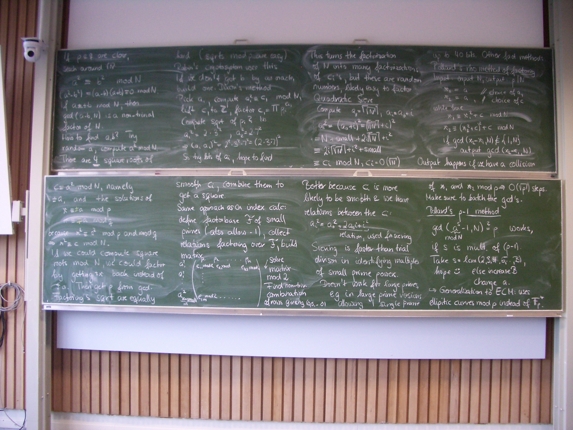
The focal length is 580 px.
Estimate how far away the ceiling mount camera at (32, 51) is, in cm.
433.0
